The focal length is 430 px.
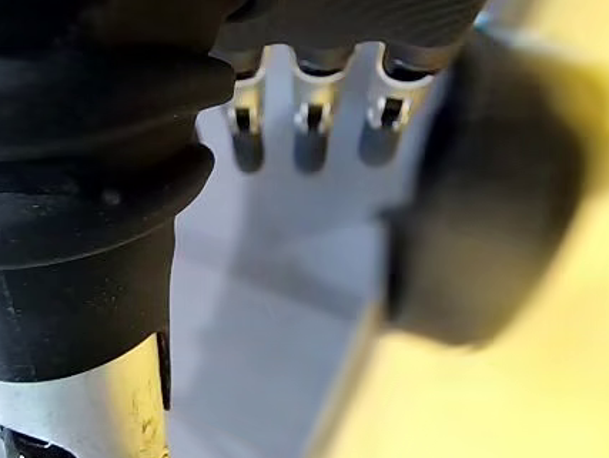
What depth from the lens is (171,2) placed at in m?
0.053

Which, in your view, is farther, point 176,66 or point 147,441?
point 147,441

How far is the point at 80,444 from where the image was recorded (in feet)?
0.257

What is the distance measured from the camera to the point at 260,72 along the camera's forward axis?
13.8 cm

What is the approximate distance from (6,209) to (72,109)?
0.057 ft

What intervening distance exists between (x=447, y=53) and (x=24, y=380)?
11.9 cm

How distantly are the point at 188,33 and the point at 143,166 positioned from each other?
0.020m

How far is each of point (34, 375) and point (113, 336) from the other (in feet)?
0.048

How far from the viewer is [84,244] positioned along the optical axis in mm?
56

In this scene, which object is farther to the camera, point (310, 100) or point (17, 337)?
point (310, 100)

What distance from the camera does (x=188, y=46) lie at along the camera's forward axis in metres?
0.060

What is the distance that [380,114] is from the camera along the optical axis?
161mm

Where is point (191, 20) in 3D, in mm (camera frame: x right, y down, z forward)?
(-16, -29, 58)

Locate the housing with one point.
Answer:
(494, 191)

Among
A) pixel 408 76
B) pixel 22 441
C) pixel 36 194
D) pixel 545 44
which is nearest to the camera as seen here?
pixel 36 194

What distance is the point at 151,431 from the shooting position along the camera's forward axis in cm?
8.7

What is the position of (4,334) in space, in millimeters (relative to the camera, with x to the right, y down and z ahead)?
(-47, 17, 63)

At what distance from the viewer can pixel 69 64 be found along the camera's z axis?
46mm
